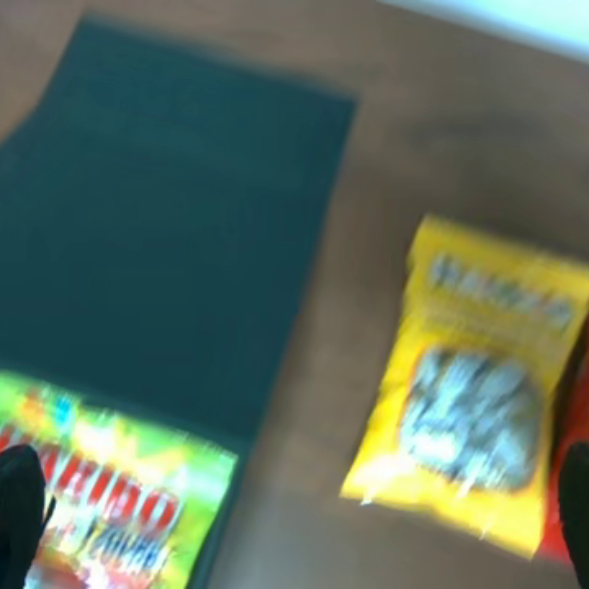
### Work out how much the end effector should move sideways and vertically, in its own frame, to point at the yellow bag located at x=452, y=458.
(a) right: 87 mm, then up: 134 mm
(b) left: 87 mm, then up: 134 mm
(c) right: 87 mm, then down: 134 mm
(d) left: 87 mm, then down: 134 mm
(c) right: 87 mm, then down: 134 mm

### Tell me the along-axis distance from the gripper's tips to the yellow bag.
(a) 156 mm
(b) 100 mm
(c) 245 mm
(a) 156 mm

